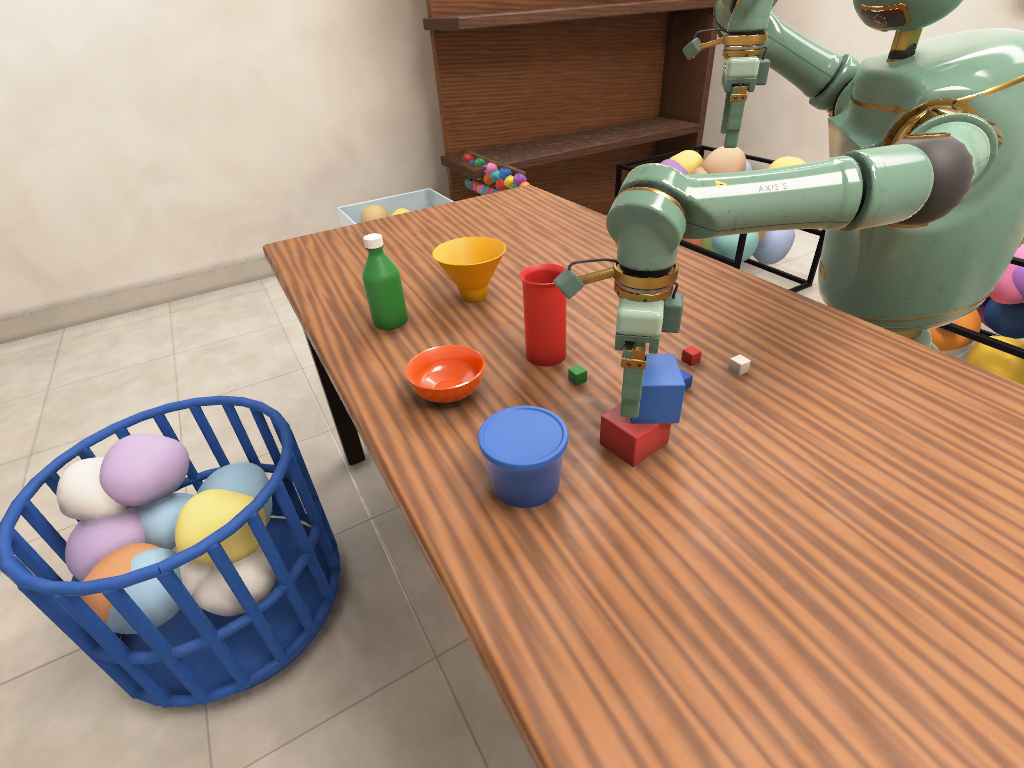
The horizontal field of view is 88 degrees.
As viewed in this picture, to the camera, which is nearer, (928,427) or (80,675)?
(928,427)

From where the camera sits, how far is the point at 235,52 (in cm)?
263.5

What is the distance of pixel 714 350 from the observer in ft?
2.87

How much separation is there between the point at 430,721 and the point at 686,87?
3.63m

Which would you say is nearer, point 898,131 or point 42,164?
point 898,131

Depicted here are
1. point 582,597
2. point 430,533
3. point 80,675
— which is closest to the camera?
point 582,597

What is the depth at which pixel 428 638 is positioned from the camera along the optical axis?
131.0cm

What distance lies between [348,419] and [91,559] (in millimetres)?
745

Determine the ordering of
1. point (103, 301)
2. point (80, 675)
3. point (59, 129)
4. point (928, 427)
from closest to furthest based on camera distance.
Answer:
point (928, 427) < point (80, 675) < point (59, 129) < point (103, 301)

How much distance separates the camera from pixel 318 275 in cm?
122.0

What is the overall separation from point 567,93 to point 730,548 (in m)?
3.25

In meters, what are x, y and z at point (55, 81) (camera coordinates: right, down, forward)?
(-2.050, -1.359, 2.369)

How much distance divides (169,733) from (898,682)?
1.40 meters

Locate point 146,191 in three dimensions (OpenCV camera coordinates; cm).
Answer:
(-189.0, -99.5, 272.6)

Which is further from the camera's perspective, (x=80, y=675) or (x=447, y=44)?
(x=447, y=44)

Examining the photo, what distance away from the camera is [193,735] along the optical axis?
116.2 centimetres

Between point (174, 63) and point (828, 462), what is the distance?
10.541 feet

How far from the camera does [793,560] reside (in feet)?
1.80

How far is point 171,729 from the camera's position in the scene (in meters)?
1.17

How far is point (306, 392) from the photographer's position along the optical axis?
2196 mm

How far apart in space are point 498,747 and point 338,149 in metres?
3.07

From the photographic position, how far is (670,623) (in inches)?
19.73

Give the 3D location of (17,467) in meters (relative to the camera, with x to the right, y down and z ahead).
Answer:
(-1.799, 0.304, 1.918)
